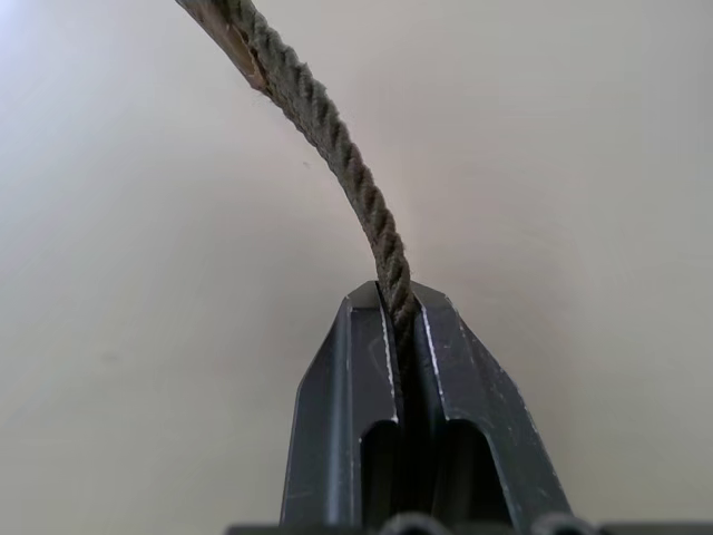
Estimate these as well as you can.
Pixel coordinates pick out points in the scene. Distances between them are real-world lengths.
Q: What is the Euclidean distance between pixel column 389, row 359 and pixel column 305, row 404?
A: From pixel column 389, row 359 to pixel column 305, row 404 it is 0.5 inches.
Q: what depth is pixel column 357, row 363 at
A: Pixel column 357, row 363 sits 2.5 inches from the camera.
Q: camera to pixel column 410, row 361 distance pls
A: From the look of it, pixel column 410, row 361 is 2.9 inches from the camera.
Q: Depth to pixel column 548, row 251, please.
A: Pixel column 548, row 251 sits 4.4 inches from the camera.
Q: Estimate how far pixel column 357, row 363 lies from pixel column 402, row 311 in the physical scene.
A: The 3D distance between pixel column 402, row 311 and pixel column 357, row 363 comes to 0.7 inches.
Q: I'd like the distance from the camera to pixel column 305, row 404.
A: From the viewpoint of this photo, pixel column 305, row 404 is 2.5 inches away.
